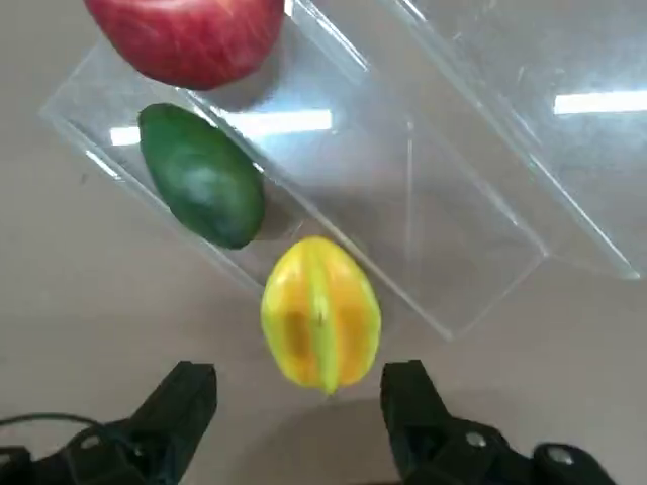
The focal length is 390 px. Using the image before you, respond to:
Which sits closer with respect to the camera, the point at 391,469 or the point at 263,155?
the point at 263,155

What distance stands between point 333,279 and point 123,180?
7.11 inches

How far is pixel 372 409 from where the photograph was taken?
1.141 ft

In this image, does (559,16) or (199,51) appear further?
(559,16)

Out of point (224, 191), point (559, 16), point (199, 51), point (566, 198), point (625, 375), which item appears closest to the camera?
point (199, 51)

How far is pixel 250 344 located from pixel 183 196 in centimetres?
15.7

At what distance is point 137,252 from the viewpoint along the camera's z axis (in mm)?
304

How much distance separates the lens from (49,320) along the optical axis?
0.313 metres

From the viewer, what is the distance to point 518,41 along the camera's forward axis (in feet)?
0.932

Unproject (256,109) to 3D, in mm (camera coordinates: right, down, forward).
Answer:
(-51, -100, 284)

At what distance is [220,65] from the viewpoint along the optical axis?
0.476 feet

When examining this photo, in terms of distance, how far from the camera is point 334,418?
0.348 m

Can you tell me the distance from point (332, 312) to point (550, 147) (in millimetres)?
220

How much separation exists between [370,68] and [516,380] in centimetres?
29.3

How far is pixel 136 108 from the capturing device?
28.0cm

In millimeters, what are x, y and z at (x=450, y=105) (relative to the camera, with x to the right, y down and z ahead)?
(93, -106, 292)

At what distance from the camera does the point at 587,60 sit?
11.41 inches
